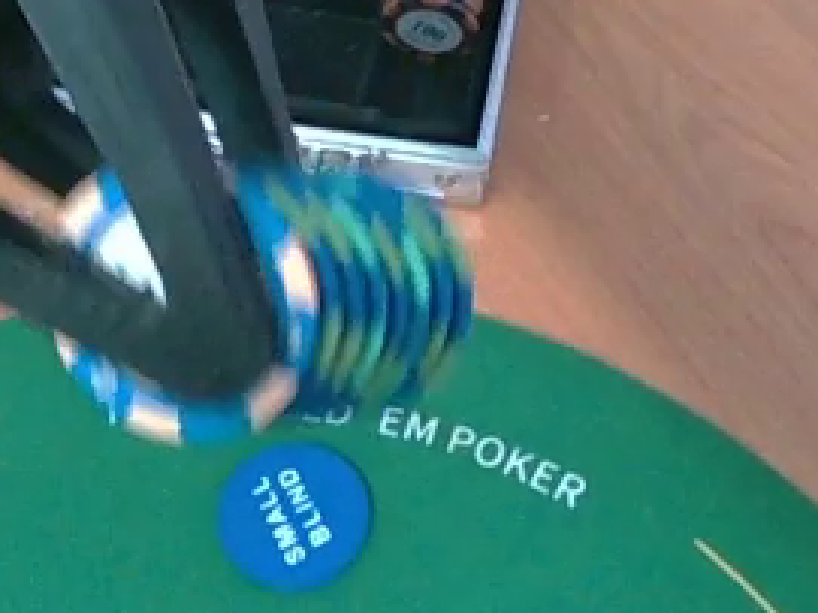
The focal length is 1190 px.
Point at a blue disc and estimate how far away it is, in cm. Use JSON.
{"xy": [297, 508], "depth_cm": 37.9}
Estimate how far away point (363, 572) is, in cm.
37.0
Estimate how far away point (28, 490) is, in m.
0.386
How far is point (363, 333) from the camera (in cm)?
17.4
